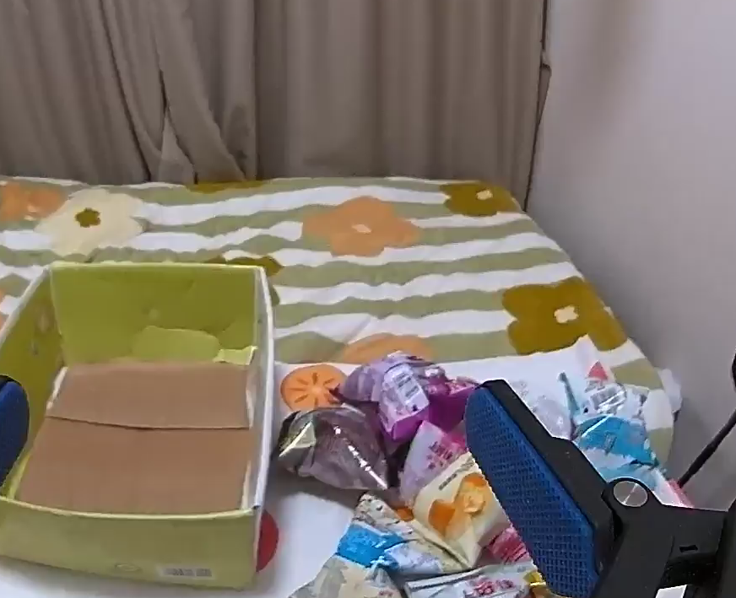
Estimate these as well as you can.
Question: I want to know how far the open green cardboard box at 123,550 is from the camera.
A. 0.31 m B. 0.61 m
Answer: A.

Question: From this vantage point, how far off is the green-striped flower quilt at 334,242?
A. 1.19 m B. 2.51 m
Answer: A.

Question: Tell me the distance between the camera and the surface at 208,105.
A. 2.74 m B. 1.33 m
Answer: B.

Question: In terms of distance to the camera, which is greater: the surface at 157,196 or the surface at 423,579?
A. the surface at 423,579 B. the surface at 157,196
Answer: B.

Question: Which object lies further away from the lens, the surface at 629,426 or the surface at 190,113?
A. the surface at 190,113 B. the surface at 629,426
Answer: A.

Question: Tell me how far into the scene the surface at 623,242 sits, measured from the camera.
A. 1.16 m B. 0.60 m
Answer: A.

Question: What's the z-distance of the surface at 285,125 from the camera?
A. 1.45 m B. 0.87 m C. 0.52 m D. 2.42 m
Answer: A.

